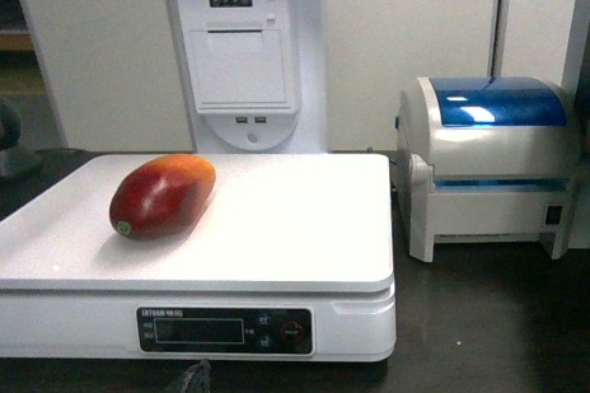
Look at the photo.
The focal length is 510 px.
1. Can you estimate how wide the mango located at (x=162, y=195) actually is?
77 millimetres
